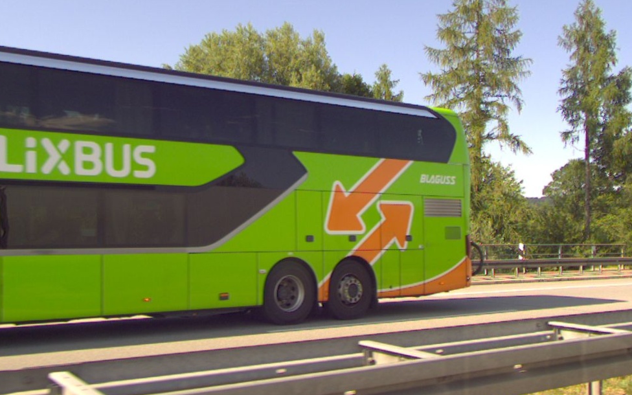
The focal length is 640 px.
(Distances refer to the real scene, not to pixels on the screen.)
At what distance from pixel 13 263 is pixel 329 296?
5.67 metres

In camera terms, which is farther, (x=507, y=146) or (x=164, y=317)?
(x=507, y=146)

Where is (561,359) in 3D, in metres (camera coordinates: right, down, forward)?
(1.57, 1.01, 4.31)

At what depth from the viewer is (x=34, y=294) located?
822 cm

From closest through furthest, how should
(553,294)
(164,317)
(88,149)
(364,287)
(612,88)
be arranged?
(88,149), (164,317), (364,287), (553,294), (612,88)

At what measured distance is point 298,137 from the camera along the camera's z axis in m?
11.1

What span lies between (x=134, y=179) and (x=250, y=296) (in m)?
2.67

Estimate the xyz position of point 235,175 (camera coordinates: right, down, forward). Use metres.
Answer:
(-1.32, -0.34, 10.23)

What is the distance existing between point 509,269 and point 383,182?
156 inches

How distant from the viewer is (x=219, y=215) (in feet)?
32.9

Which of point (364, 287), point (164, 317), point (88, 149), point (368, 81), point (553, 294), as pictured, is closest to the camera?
point (88, 149)

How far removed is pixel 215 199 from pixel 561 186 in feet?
89.7

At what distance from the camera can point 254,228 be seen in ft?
34.4

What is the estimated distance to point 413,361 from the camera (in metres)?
3.44

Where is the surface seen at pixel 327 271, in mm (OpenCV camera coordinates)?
(180, 1252, 11269)

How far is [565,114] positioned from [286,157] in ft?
96.6

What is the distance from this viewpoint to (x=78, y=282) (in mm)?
8583

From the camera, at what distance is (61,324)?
988cm

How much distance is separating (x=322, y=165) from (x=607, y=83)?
86.0 ft

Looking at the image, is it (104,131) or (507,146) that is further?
(507,146)

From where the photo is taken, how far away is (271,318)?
1056 cm

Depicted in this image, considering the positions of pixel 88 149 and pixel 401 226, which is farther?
pixel 401 226

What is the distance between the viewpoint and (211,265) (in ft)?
32.5
